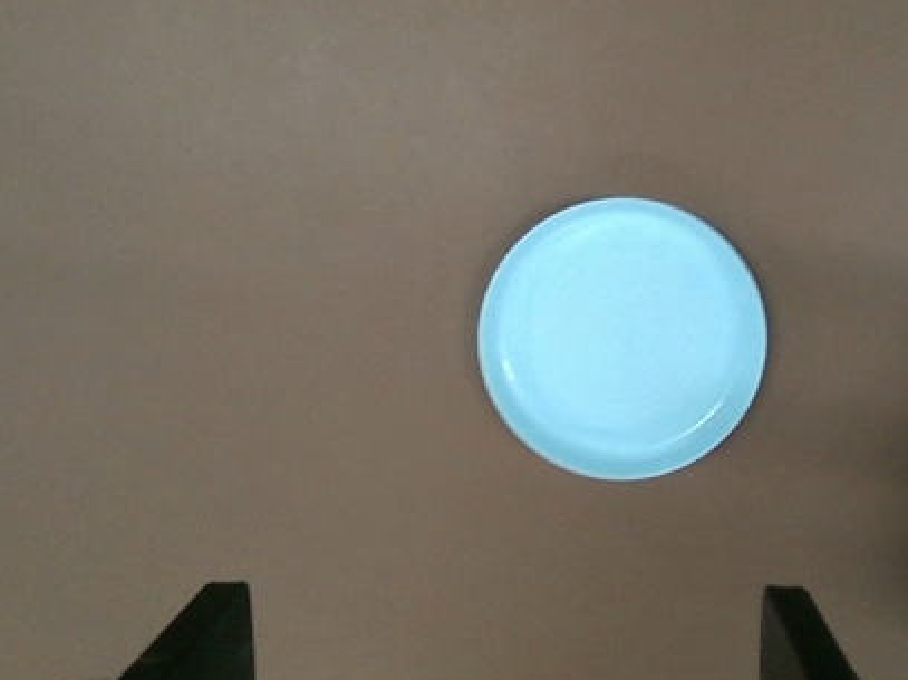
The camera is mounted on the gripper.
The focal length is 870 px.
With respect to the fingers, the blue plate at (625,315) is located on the right.
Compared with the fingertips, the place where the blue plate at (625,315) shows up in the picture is higher.
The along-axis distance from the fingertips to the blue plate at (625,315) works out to 0.412 m.
